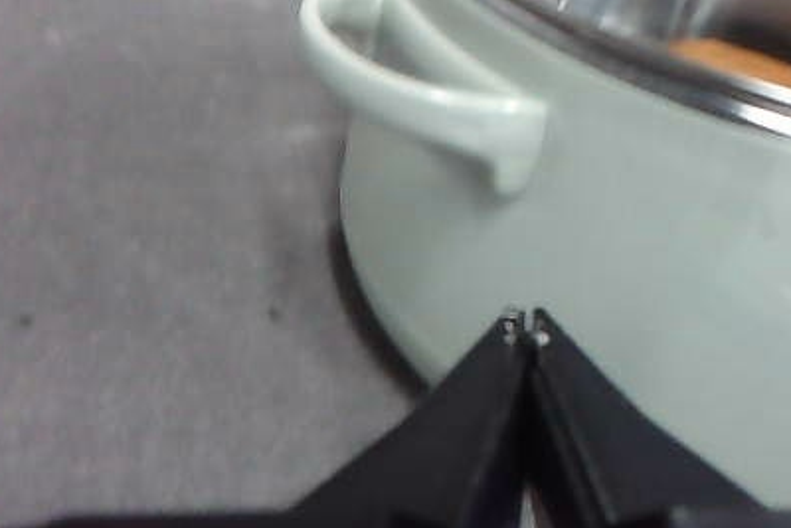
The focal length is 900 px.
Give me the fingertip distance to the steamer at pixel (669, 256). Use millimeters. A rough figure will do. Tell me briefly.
The gap between the jaw tips and the steamer at pixel (669, 256) is about 75 millimetres.
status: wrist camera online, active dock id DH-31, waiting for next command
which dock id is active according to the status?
DH-31
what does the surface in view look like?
a plain grey surface with a few dark specks
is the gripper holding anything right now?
no, its jaws look closed with nothing held between them.
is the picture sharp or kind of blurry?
it's fairly blurry and soft, with little fine detail.
